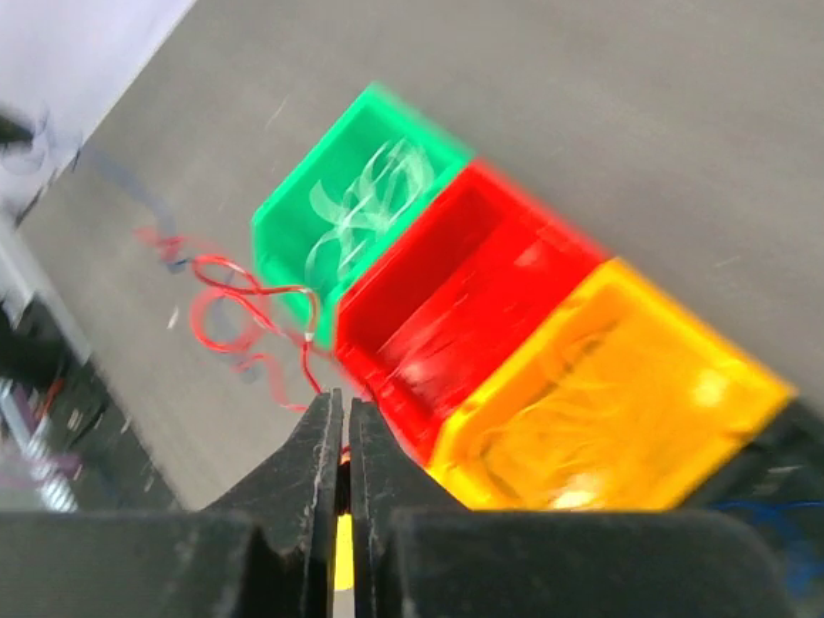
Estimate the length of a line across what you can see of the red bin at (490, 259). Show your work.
Physical size ~ 17.4 cm
Edge pixels: (373, 391), (539, 204)
Apparent size = sqrt((539 - 373)**2 + (391 - 204)**2) = 250 px
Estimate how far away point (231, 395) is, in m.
0.570
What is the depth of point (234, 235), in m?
0.624
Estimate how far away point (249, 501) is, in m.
0.083
